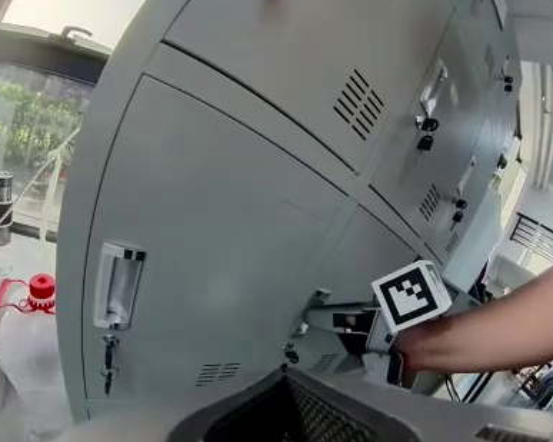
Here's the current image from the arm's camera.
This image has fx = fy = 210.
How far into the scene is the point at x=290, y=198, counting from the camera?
25.2 centimeters
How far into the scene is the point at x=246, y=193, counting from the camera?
22.6 centimeters
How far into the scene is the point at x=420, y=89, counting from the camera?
29.0 centimeters
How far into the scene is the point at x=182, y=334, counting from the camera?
24.1 centimeters
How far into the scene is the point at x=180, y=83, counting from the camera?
16.5 centimeters
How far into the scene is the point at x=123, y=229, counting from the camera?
17.8 centimeters
